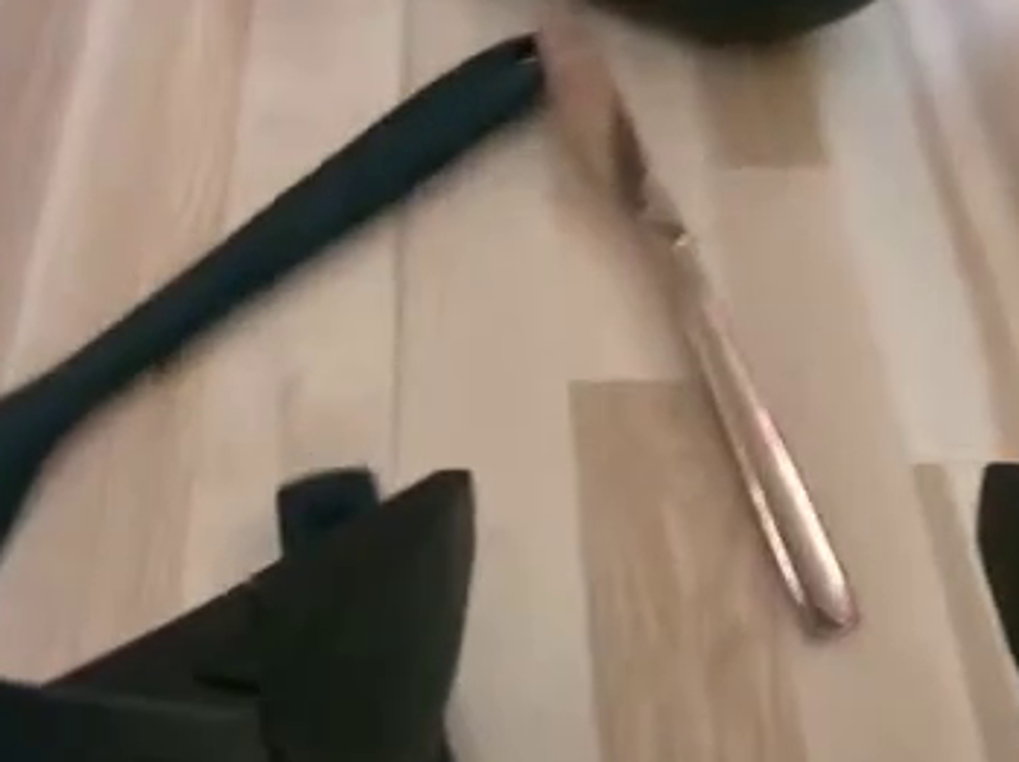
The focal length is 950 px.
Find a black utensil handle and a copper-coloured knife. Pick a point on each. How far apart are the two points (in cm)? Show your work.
Black utensil handle: at (489, 91), depth: about 27.8 cm
Copper-coloured knife: at (585, 100), depth: about 29.7 cm
Gap across the image: about 2.7 cm
Depth gap = 29.7 - 27.8 = 1.9 cm
Distance = sqrt(gap across the image^2 + depth gap^2) = sqrt(2.7^2 + 1.9^2) = 3.3 cm
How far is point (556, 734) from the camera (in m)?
0.207
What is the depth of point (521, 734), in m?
0.206
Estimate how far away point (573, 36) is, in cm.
30.8
